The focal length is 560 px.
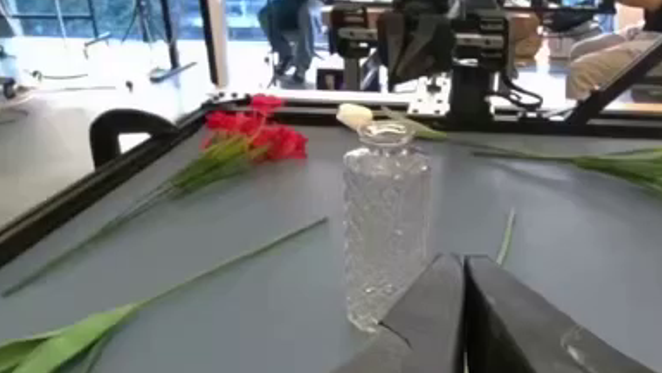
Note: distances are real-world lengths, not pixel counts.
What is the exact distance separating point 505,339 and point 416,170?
0.862 ft

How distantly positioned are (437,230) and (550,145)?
268 millimetres

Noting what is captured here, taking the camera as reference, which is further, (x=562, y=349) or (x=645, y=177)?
(x=645, y=177)

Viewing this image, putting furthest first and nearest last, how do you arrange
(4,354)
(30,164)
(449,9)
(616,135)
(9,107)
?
(9,107) > (30,164) > (616,135) > (449,9) > (4,354)

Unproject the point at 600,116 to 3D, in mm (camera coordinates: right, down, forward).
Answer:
(368, -96, 717)

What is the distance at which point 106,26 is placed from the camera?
4.28 meters

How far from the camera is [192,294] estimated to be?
16.87 inches

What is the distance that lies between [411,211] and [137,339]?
198mm

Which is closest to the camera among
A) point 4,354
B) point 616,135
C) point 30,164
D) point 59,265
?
point 4,354

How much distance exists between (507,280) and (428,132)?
64.1 centimetres

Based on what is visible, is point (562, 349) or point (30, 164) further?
point (30, 164)

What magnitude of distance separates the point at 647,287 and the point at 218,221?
37.1 cm

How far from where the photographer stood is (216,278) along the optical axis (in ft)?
1.47

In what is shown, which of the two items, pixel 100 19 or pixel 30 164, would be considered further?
pixel 100 19

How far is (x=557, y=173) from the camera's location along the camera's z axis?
590 mm

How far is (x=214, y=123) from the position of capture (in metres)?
0.72

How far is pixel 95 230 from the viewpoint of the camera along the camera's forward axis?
0.53 m

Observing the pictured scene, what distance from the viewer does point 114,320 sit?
0.39m

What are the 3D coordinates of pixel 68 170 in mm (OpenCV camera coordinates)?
(-1266, -81, 2925)

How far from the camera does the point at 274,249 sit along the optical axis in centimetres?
48.1

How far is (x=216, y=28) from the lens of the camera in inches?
148.40

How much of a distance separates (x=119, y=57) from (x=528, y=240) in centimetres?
424.0

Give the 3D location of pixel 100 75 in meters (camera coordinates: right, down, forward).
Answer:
(-1.619, -0.796, 4.245)
